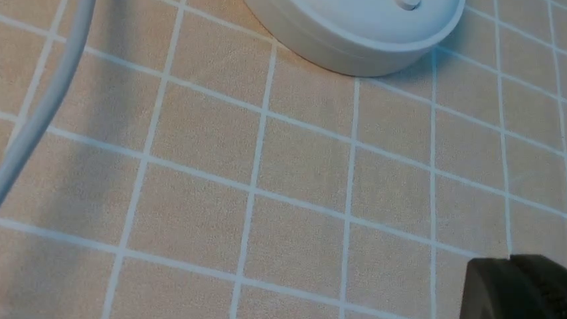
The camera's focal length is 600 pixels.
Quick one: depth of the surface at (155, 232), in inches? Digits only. 9.1
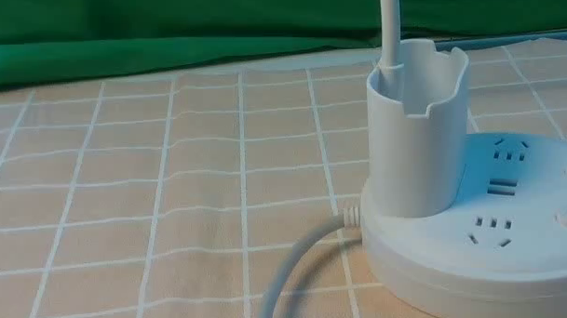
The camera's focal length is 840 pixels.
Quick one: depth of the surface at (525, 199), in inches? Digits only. 14.8
